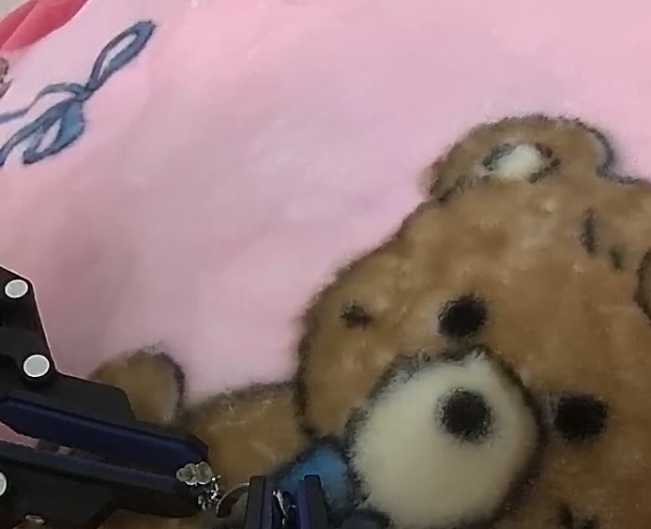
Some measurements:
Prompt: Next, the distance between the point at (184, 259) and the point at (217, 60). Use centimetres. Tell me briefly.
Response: Just about 14.3 cm.

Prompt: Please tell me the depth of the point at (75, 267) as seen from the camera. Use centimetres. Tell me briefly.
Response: 22.3 cm from the camera.

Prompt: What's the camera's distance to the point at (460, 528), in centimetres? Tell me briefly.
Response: Roughly 10.4 cm from the viewpoint.

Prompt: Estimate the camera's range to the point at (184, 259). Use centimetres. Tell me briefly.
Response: 19.5 cm from the camera.

